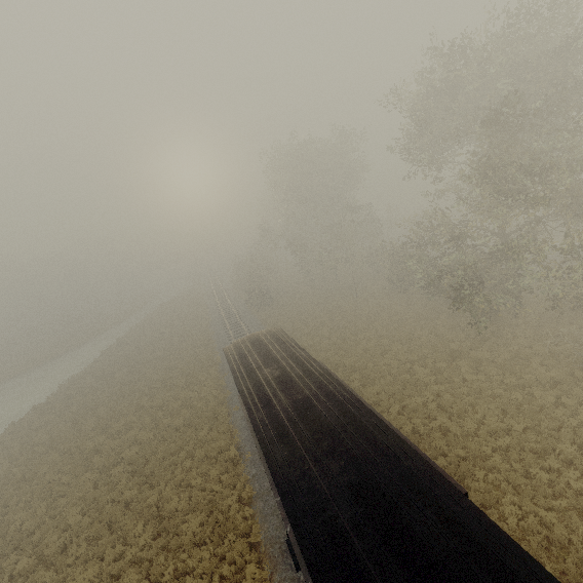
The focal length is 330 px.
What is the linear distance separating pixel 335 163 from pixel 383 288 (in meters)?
15.7

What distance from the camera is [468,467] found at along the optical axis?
13.0 metres

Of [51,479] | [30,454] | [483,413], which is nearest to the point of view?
[483,413]

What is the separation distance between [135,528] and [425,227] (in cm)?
2613

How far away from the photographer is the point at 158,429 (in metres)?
21.5

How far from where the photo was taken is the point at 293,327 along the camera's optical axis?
3295 centimetres

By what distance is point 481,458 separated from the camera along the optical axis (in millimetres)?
13898

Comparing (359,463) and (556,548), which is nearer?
(359,463)

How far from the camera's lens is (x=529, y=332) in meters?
20.9

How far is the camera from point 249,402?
12.1 metres

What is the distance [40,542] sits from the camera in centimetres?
1541

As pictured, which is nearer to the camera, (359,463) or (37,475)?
(359,463)

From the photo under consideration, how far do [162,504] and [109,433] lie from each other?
32.6 ft

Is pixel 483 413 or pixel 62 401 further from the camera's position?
pixel 62 401

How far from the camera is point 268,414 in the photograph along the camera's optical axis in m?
11.1

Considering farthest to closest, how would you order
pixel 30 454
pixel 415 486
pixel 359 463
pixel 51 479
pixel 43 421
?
pixel 43 421 → pixel 30 454 → pixel 51 479 → pixel 359 463 → pixel 415 486

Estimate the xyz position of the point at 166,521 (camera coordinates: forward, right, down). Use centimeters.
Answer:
(1400, -540, 995)

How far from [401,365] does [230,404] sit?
11.6m

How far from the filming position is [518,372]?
1831 centimetres
